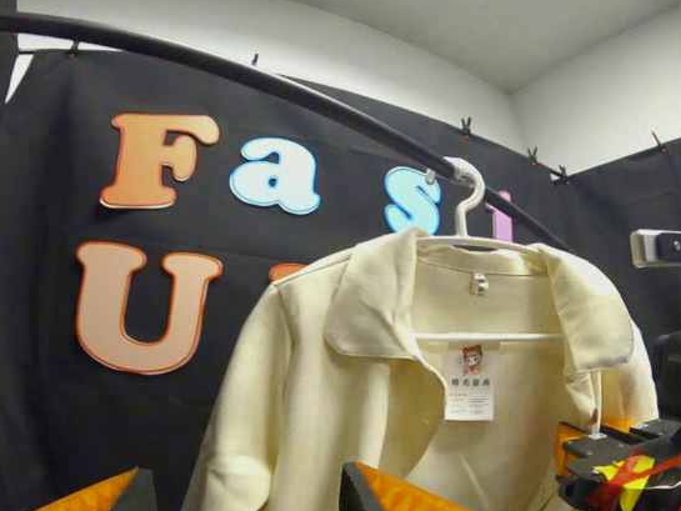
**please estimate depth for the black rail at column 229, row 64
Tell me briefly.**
255 millimeters.

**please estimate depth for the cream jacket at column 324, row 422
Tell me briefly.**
319 millimeters.

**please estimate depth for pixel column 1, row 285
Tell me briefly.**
642 millimeters.

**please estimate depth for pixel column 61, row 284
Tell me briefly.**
728 millimeters.

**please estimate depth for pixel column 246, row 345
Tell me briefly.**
361 millimeters.

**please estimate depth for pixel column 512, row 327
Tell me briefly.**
342 millimeters.

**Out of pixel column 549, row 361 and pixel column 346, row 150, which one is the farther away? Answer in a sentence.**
That's pixel column 346, row 150.

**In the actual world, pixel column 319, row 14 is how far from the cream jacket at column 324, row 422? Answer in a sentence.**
It comes to 2308 millimeters.

